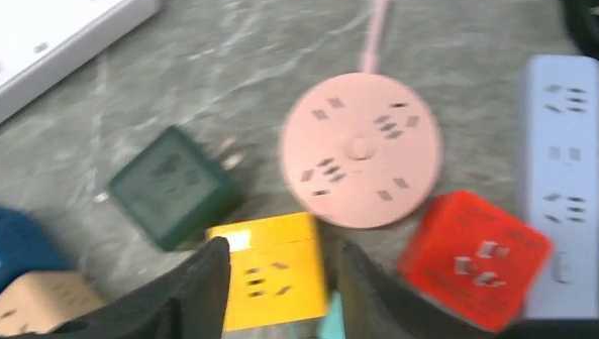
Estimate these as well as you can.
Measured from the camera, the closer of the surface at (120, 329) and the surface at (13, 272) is the surface at (120, 329).
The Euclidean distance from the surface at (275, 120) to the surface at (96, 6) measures 14.2 cm.
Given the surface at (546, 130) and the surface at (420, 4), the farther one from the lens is the surface at (420, 4).
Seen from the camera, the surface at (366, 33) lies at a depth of 32.1 cm.
